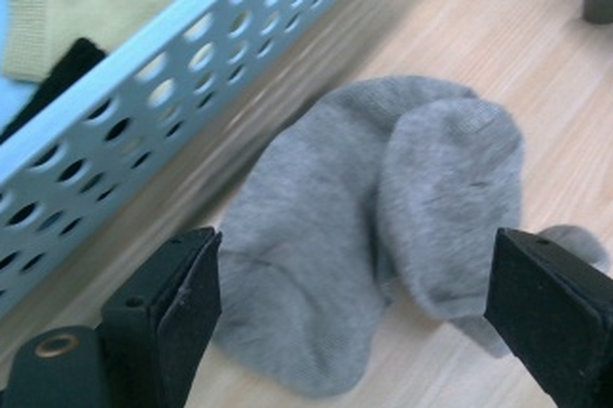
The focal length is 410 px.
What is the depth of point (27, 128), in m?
0.07
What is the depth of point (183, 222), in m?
0.16
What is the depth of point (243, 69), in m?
0.15
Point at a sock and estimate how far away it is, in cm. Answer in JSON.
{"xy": [302, 260], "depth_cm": 14.9}
